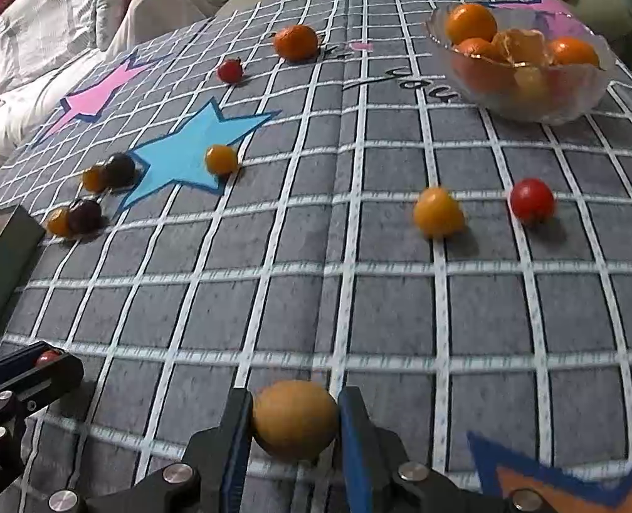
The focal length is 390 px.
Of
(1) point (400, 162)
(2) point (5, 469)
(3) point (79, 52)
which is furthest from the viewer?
(3) point (79, 52)

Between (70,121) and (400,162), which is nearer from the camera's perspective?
(400,162)

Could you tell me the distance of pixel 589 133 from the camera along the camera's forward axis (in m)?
0.19

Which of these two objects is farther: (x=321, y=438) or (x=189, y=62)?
(x=189, y=62)

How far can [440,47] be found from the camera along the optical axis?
20.0cm

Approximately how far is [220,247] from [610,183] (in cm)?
21.8

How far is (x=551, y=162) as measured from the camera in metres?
0.18

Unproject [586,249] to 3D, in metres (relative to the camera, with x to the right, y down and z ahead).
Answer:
(0.125, -0.007, 0.147)

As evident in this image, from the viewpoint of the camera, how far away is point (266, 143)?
0.24m

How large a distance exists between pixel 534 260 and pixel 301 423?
121 mm

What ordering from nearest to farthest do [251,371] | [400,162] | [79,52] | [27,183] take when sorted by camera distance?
[251,371]
[400,162]
[27,183]
[79,52]

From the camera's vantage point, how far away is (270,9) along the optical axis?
0.46 m

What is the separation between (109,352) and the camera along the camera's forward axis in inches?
6.81

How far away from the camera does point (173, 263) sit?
0.20 meters

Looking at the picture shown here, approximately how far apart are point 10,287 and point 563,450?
354mm

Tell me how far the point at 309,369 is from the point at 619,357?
0.13 meters

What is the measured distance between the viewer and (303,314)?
16.0 cm

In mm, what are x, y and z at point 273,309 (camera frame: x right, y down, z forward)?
(-18, 23, 165)

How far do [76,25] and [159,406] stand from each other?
1.92 m

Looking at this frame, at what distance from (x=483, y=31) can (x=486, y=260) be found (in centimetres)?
16.9

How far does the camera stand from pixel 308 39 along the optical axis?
302 millimetres

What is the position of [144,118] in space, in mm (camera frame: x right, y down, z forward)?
(-163, -140, 334)

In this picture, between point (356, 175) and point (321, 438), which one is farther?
point (356, 175)
